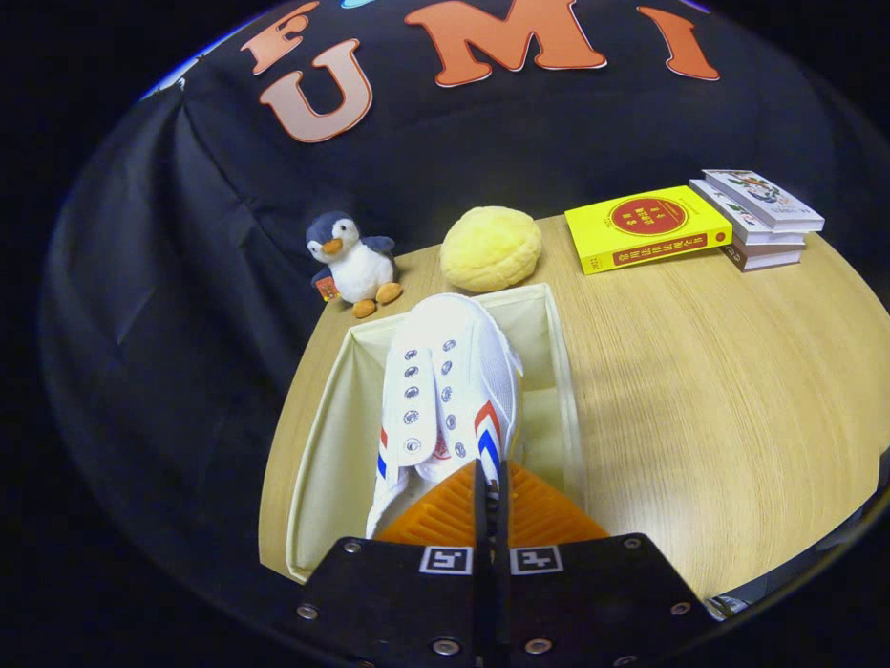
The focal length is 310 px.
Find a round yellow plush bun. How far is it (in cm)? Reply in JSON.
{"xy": [491, 248], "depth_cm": 44.2}
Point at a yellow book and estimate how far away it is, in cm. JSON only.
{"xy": [647, 228], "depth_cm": 43.4}
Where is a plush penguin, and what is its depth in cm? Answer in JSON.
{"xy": [352, 262], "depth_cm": 52.1}
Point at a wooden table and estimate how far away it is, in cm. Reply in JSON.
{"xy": [729, 381], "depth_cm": 28.8}
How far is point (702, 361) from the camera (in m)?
0.319
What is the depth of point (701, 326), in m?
0.352
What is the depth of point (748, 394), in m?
0.266
